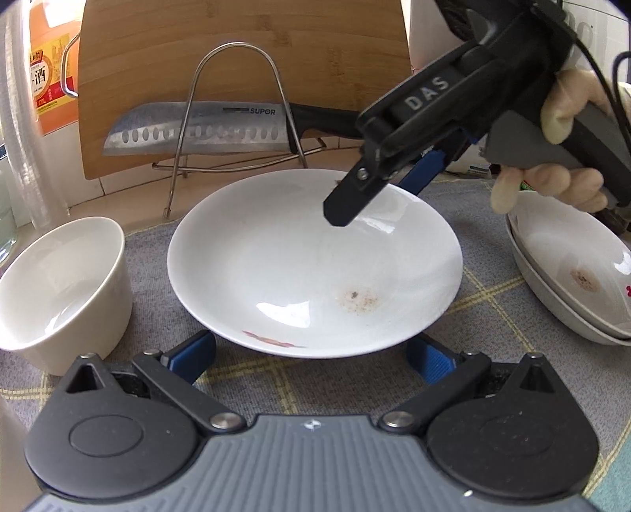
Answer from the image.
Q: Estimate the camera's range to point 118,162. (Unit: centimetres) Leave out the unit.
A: 21
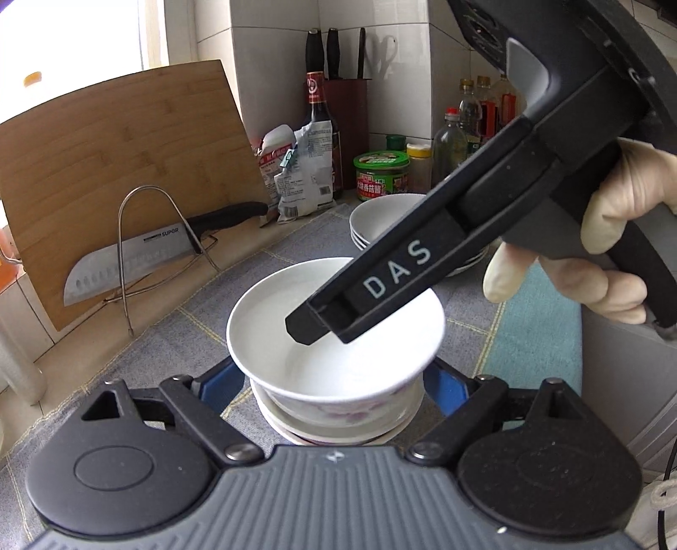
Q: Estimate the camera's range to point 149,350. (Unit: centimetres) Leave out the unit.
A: 29
